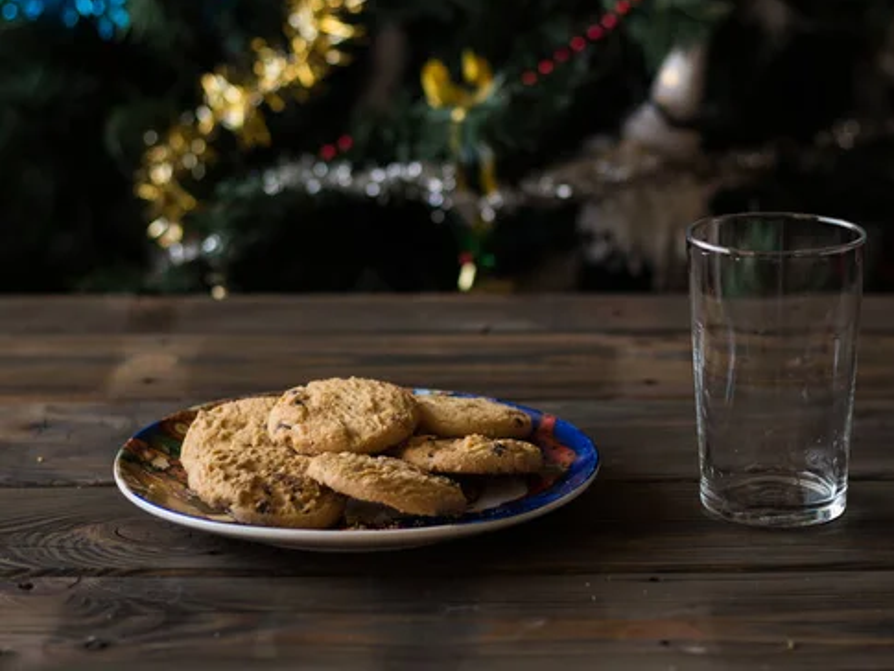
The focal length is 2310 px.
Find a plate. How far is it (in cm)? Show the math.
Position in the image: (376, 526)
Opposite edges: (122, 489), (594, 478)
Size in pixels = sqrt((594 - 122)**2 + (489 - 478)**2) = 472 px
Physical size ~ 18.6 cm
Depth = focal length * physical size / size in pixels = 2310 * 18.6 / 472 = 91.0 cm
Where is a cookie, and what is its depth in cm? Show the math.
Position in the image: (388, 483)
Opposite edges: (312, 463), (467, 504)
Size in pixels = sqrt((467 - 312)**2 + (504 - 463)**2) = 160 px
Physical size ~ 6.0 cm
Depth = focal length * physical size / size in pixels = 2310 * 6.0 / 160 = 86.6 cm
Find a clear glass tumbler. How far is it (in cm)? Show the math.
Position in the image: (773, 364)
Opposite edges: (773, 526), (776, 216)
Size in pixels = sqrt((776 - 773)**2 + (526 - 216)**2) = 310 px
Physical size ~ 12.3 cm
Depth = focal length * physical size / size in pixels = 2310 * 12.3 / 310 = 91.7 cm
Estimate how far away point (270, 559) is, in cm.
88.9
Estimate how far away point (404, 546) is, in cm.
87.3
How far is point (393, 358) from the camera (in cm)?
117.3
